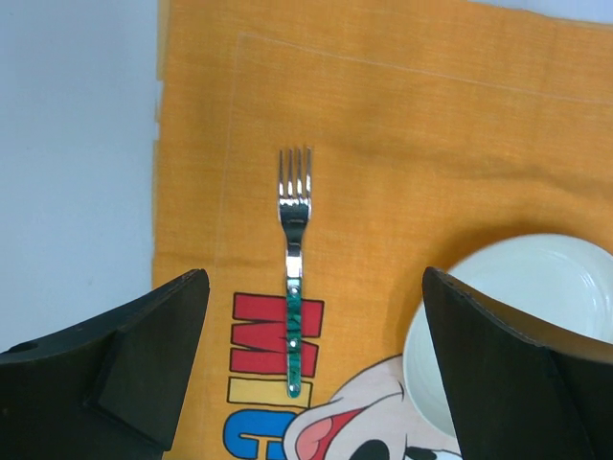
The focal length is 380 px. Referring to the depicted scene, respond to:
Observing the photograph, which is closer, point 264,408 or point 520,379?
point 520,379

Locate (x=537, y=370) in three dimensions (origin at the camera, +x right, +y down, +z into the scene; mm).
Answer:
(43, 27, 71)

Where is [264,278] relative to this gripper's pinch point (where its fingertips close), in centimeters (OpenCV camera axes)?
(-3.8, 1.9, 15.0)

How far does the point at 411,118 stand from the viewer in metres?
0.27

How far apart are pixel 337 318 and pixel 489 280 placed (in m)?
0.13

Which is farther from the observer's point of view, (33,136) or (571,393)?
(33,136)

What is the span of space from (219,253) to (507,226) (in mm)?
228

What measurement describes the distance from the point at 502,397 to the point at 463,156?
22.8 centimetres

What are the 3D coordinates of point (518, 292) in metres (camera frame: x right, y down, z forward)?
(0.173, 0.052, 0.311)

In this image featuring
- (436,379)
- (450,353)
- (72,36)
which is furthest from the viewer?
(436,379)

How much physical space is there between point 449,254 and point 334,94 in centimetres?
15.4

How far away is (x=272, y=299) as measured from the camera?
11.99 inches

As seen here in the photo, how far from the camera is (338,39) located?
10.06 inches

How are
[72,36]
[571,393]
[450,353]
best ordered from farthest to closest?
1. [72,36]
2. [450,353]
3. [571,393]

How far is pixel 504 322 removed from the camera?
8.9 centimetres

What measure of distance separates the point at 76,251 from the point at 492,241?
32.9cm

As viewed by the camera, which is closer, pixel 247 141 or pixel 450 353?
pixel 450 353

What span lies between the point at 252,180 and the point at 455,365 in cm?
20.2

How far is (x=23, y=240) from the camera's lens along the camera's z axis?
11.17 inches

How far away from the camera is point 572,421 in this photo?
0.204 ft

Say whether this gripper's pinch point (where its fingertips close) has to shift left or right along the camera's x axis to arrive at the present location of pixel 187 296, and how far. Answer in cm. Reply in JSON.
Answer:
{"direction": "left", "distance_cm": 4.3}

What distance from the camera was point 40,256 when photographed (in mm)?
288

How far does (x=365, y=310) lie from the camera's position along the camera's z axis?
0.31 meters

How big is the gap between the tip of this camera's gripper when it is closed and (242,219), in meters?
0.15

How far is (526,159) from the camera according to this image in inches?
11.18

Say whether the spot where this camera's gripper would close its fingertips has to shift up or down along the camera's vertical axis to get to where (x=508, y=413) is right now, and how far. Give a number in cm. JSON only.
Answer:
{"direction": "down", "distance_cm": 2.1}

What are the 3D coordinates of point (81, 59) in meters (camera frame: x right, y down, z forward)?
(-0.157, -0.116, 0.252)
